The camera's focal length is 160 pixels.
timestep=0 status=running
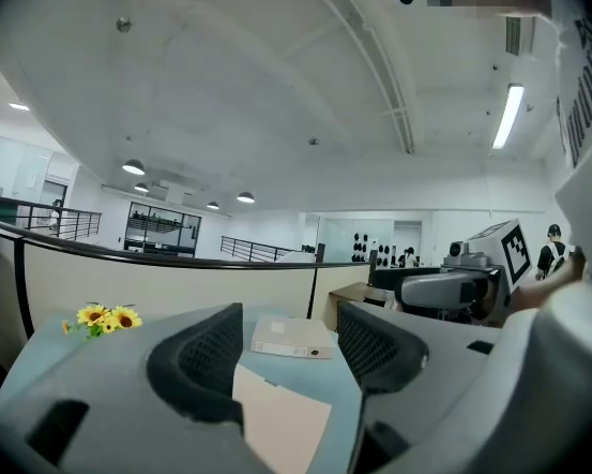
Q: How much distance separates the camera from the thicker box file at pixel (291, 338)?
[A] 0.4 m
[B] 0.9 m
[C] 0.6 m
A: C
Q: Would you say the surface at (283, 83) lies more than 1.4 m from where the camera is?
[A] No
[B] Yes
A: B
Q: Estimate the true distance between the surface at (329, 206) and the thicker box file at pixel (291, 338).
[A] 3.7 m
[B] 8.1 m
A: A
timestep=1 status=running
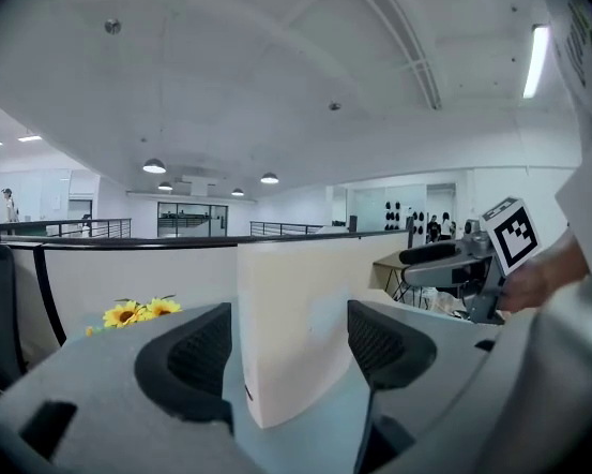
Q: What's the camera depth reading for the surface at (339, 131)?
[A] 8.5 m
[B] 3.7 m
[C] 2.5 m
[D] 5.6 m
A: B
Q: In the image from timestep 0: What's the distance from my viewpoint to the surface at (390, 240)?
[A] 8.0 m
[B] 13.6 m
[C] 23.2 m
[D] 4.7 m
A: D
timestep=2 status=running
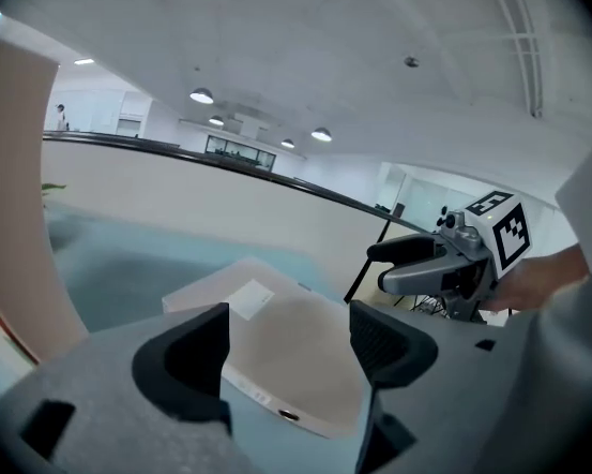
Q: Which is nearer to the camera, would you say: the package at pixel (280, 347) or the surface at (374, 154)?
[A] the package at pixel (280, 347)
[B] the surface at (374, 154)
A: A
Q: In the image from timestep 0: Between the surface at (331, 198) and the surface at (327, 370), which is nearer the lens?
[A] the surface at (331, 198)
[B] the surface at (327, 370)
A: B
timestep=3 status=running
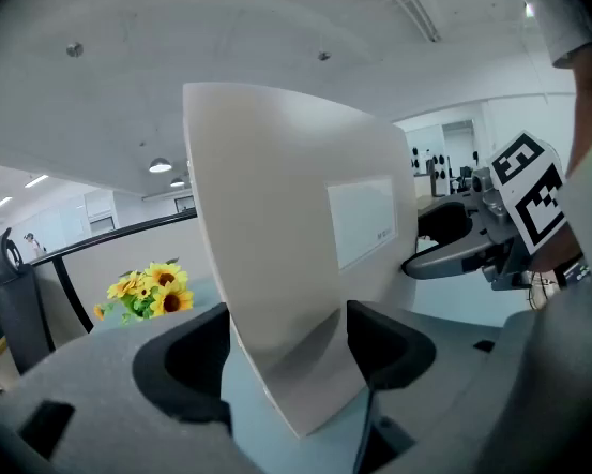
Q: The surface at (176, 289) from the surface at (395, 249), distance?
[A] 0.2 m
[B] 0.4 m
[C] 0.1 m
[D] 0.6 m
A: B
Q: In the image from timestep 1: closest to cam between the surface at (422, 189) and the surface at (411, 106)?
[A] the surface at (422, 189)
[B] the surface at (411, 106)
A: B
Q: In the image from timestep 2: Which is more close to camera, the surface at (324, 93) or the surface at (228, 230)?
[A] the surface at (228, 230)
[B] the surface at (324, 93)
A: A
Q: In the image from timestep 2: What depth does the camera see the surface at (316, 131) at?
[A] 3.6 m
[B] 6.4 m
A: A
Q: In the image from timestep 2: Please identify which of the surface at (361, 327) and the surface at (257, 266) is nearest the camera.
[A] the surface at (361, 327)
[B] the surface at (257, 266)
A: A
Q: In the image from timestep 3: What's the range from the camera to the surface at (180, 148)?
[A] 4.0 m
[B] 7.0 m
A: A
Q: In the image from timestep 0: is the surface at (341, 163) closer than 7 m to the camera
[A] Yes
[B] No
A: A
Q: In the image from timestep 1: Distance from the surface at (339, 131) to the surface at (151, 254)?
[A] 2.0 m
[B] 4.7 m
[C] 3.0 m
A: B
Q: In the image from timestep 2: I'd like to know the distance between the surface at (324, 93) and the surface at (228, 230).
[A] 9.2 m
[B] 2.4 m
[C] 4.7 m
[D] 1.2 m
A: C
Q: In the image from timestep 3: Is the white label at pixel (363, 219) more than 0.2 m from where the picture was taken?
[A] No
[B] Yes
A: A
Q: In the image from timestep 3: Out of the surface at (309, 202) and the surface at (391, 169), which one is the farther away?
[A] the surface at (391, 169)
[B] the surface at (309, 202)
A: A
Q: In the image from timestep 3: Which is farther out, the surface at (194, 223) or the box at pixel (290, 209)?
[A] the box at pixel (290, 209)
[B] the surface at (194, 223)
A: B
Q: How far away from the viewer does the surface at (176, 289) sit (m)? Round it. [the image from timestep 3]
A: 0.3 m.
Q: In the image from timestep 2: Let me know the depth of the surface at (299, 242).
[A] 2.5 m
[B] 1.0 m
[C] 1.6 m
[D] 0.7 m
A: D
